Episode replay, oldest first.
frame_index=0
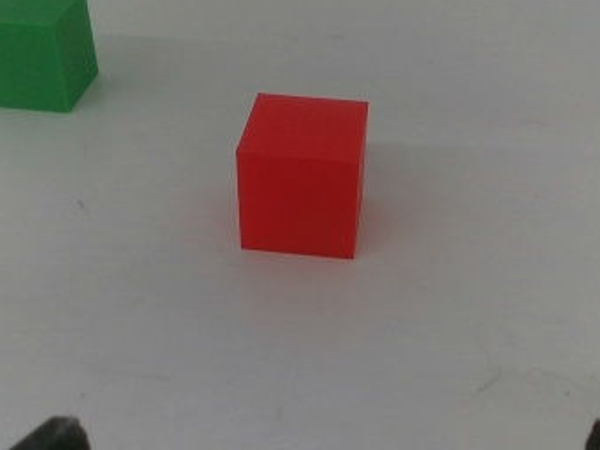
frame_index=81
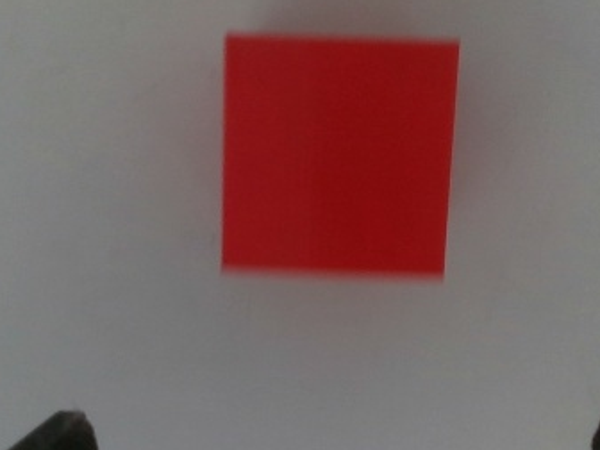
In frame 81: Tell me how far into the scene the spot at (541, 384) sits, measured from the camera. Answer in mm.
235

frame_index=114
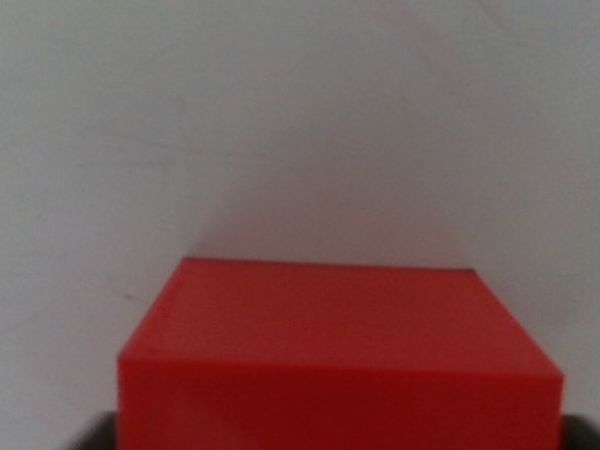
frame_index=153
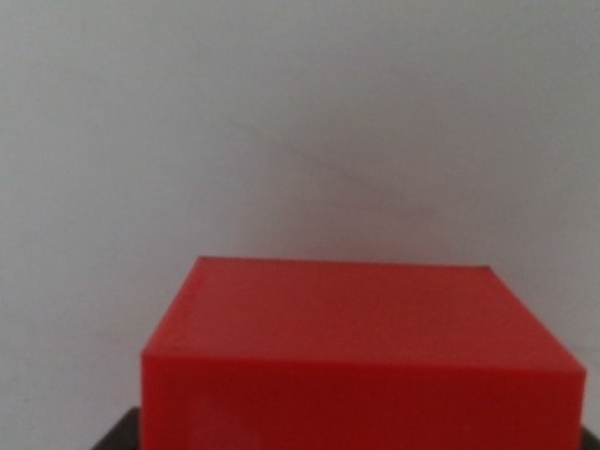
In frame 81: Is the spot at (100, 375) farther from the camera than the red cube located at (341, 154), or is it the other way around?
spot at (100, 375)

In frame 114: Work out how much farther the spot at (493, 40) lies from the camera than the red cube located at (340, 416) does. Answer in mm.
46

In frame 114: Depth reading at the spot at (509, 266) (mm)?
150

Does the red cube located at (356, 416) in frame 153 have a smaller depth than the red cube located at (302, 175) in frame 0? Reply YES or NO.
YES

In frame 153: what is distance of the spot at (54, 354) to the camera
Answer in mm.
167

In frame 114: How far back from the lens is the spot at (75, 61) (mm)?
143

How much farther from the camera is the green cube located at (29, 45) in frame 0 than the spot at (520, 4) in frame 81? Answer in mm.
210

